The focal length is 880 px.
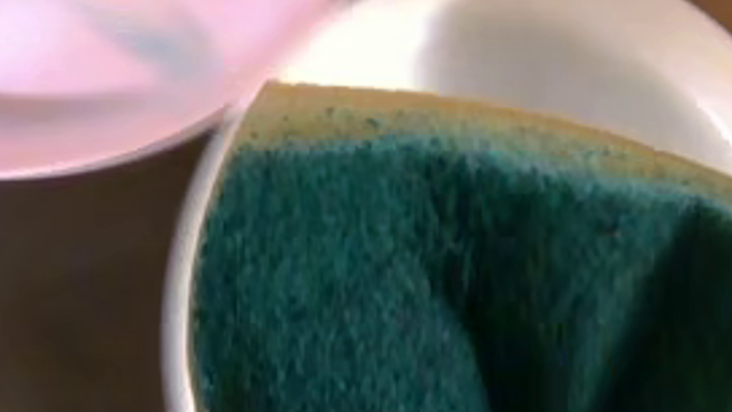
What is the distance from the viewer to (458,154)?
7.7cm

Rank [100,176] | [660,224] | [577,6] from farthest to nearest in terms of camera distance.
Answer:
[577,6] > [100,176] > [660,224]

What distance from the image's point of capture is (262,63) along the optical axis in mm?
221

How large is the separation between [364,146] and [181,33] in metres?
0.15

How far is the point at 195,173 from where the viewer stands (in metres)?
0.22

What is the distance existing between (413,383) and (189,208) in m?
0.15

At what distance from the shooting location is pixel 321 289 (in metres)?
0.08

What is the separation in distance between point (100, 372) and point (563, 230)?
6.20 inches

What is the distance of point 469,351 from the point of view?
0.263ft

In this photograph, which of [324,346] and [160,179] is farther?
[160,179]

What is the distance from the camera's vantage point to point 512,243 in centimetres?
7.7

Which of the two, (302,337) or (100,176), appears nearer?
(302,337)

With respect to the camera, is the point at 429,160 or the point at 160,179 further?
the point at 160,179

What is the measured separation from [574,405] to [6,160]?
0.15m

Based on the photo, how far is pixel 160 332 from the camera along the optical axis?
21.3cm

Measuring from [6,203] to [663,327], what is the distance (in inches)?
6.64

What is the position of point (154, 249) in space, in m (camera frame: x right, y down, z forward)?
(-0.049, 0.011, 0.216)

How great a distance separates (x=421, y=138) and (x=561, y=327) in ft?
0.07

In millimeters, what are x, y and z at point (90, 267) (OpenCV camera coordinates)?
(-62, 15, 210)

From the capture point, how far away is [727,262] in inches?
2.91

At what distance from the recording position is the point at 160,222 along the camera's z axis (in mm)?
217

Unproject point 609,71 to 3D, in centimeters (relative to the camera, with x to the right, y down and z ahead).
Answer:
(6.9, -3.8, 24.6)

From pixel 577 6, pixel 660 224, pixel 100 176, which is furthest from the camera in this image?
pixel 577 6
